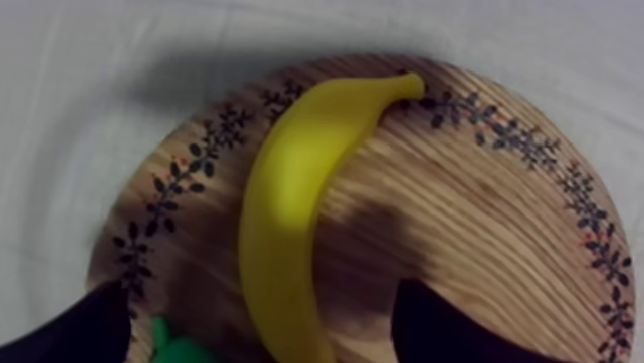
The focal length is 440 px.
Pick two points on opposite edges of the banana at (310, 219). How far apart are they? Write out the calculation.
Real size: about 12.5 cm
Edge pixels: (271, 354), (352, 79)
Size in pixels = sqrt((352 - 271)^2 + (354 - 79)^2) = 287 px
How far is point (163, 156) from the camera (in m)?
0.208
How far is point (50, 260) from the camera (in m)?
0.230
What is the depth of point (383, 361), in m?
0.208
